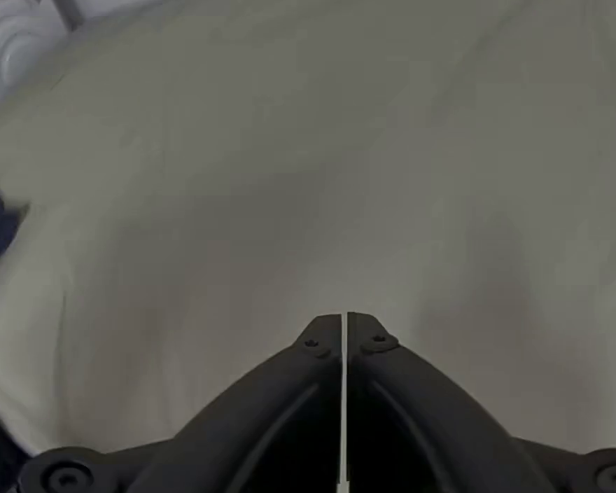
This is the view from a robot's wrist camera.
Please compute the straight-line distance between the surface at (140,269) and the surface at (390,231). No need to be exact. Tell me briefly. Approximately 238 millimetres.
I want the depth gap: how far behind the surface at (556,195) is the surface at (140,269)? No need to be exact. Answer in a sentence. That's about 84 millimetres.
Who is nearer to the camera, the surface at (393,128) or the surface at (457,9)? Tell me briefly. Closer: the surface at (393,128)
